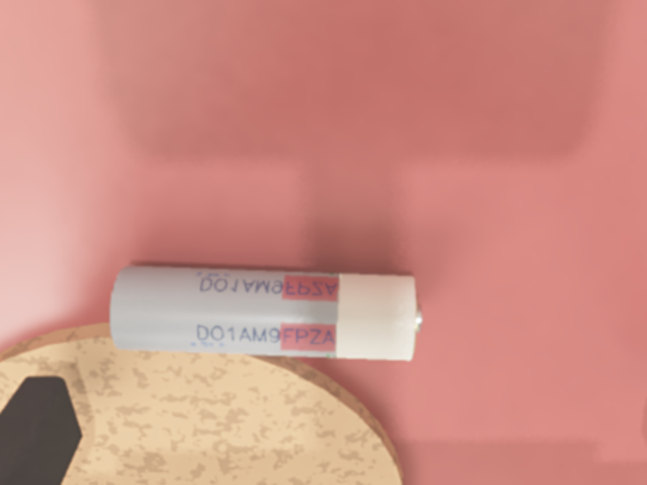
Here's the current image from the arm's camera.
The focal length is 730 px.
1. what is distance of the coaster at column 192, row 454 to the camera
15.5 cm
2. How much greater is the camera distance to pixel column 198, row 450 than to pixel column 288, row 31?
5.0 cm
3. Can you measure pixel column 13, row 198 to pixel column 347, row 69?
6.0 cm
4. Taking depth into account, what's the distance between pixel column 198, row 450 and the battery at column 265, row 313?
5.0 cm
